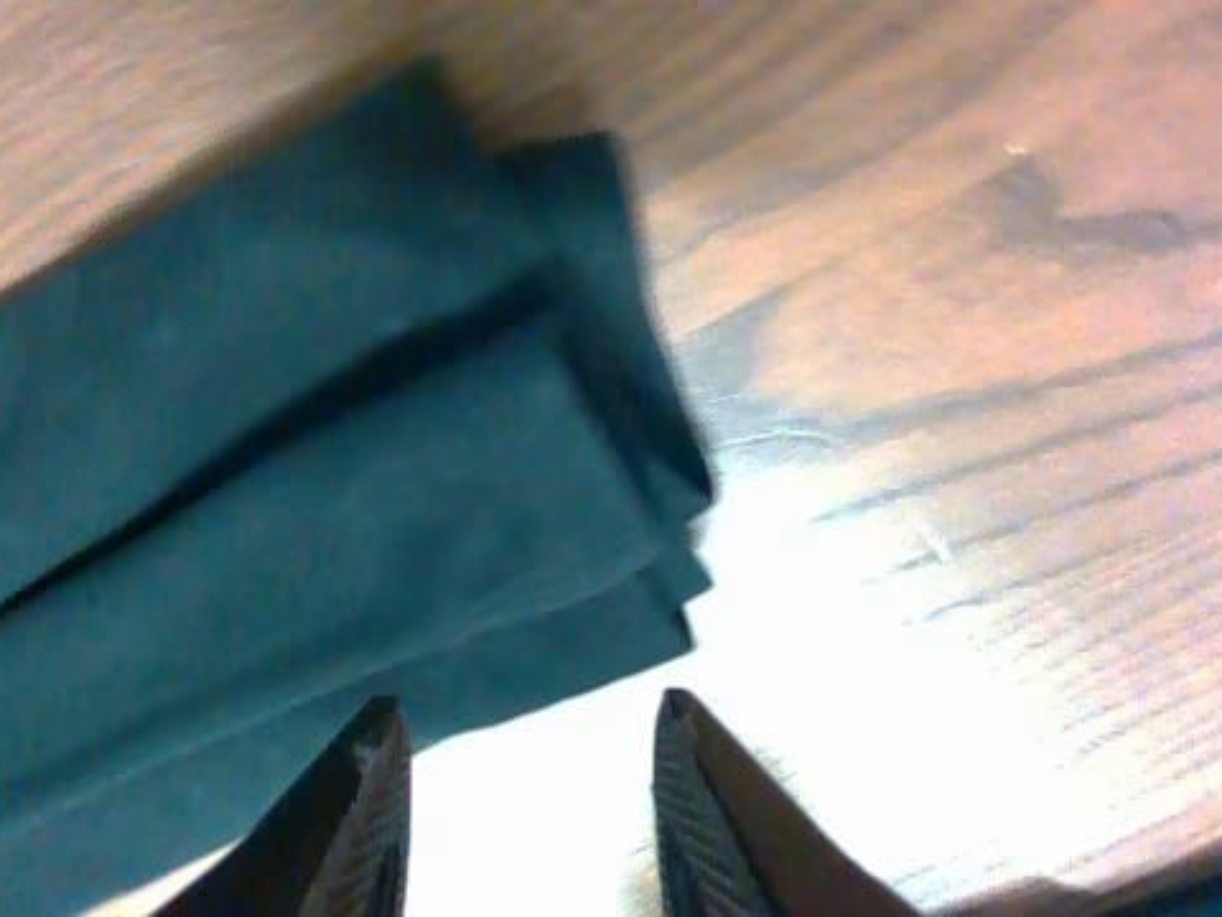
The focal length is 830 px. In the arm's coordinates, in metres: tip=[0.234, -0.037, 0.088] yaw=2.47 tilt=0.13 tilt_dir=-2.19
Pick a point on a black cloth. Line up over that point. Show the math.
Black cloth: at (283, 475)
Spot straight below the gripper: (531, 483)
Offset right in the image ~ -0.057 m
Offset up in the image ~ 0.001 m
Image right, in the arm's axes = (cos(yaw), sin(yaw)) = (cos(2.47), sin(2.47)) = (-0.783, 0.622)
Image up, in the arm's axes = (-sin(yaw), cos(yaw)) = (-0.622, -0.783)
Move = offset right * image right + offset up * image up = -0.057 * (-0.783, 0.622) + 0.001 * (-0.622, -0.783) = (0.044, -0.036) m
Goal = tip + move = (0.234, -0.037) + (0.044, -0.036) = (0.278, -0.073) m
Length of the move = sqrt(0.044**2 + (-0.036)**2) = 0.057 m
Lined up before the move (within 0.02 m)? 0.057 >= 0.02, so no
